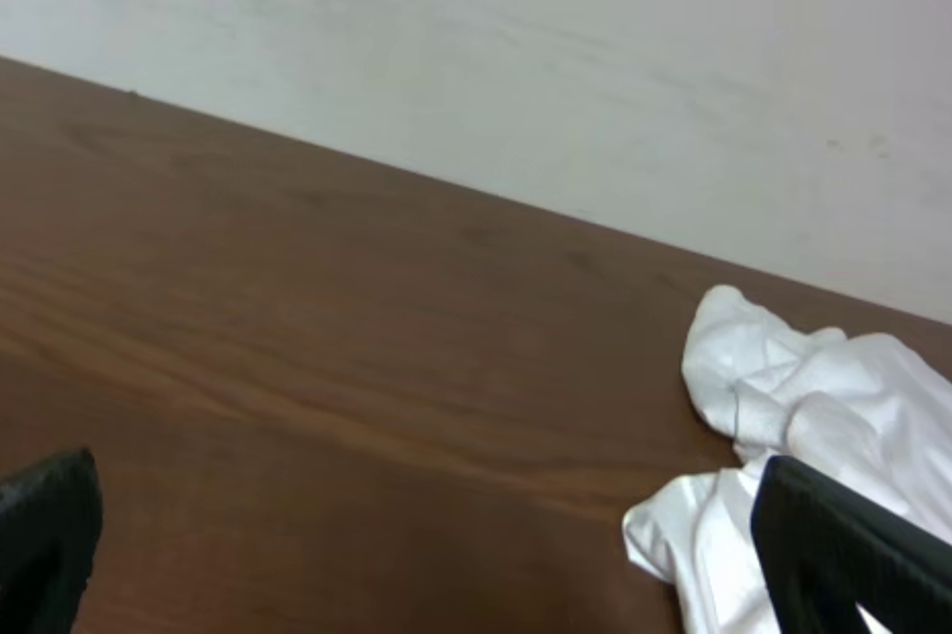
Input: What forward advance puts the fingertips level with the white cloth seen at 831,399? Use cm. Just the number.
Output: 25.5
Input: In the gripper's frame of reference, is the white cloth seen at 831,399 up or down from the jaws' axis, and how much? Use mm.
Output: 167 down
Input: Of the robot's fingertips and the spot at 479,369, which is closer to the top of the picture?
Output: the spot at 479,369
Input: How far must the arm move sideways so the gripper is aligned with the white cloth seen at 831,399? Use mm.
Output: 240 right
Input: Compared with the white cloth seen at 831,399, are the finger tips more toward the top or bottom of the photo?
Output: bottom
